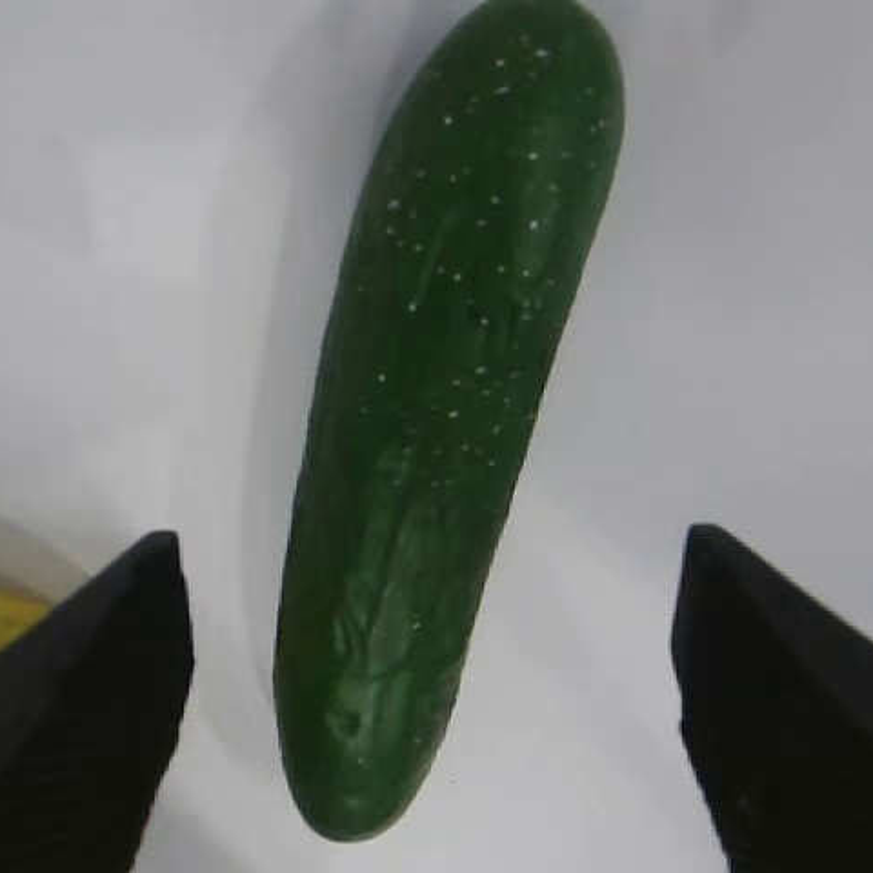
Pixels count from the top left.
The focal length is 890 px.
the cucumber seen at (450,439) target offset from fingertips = 5 millimeters to the right, 3 millimeters up and 39 millimeters forward.
